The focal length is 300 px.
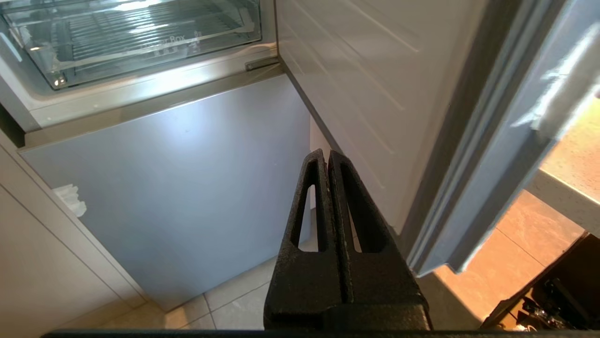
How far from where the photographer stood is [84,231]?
2.635 feet

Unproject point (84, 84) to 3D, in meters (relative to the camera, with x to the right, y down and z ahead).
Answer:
(-0.434, -0.169, 0.606)

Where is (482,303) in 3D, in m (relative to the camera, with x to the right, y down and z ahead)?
(0.672, 0.497, 1.112)

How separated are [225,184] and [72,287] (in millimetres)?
570

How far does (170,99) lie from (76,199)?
296 millimetres

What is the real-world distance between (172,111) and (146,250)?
0.442 metres

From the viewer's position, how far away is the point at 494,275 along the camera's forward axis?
1.191 meters

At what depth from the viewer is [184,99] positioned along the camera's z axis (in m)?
0.655

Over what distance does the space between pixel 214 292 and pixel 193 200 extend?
510 mm

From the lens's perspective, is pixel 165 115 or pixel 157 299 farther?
pixel 157 299

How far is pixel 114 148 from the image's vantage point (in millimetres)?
628

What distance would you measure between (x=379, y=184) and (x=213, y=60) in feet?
1.677

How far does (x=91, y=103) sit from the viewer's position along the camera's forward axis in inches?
24.24

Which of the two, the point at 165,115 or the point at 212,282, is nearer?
the point at 165,115

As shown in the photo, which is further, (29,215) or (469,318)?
(469,318)

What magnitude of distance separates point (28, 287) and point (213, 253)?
0.493m

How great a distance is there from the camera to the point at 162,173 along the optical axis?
72.4cm

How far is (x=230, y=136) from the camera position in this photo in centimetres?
76.1

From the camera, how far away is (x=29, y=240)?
0.743 metres

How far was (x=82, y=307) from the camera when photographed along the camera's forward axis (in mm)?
976

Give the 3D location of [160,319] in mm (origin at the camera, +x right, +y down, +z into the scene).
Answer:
(-511, 549, 1099)
